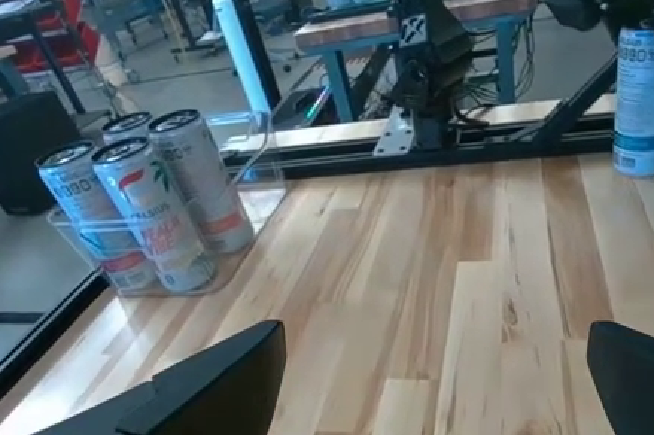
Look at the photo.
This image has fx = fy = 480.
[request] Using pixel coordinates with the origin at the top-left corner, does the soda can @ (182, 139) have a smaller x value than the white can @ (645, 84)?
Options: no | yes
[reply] yes
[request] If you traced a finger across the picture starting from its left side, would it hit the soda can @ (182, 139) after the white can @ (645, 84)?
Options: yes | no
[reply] no
